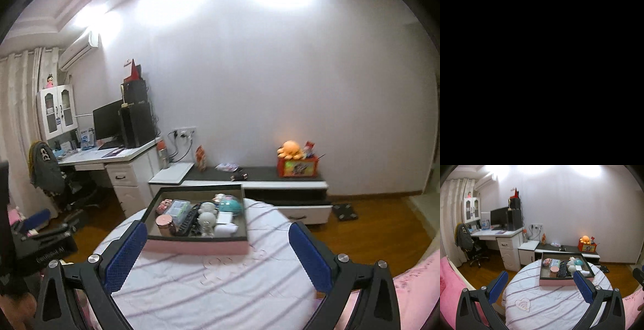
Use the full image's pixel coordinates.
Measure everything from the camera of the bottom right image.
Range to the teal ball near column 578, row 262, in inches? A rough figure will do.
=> approximately 18in
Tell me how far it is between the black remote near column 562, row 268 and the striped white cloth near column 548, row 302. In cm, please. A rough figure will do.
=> approximately 21cm
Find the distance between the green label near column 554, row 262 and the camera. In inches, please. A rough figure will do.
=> approximately 18in
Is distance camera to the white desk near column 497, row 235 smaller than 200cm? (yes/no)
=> yes
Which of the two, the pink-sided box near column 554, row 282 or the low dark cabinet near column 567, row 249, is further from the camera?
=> the low dark cabinet
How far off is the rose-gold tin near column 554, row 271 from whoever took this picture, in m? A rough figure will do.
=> approximately 0.37m
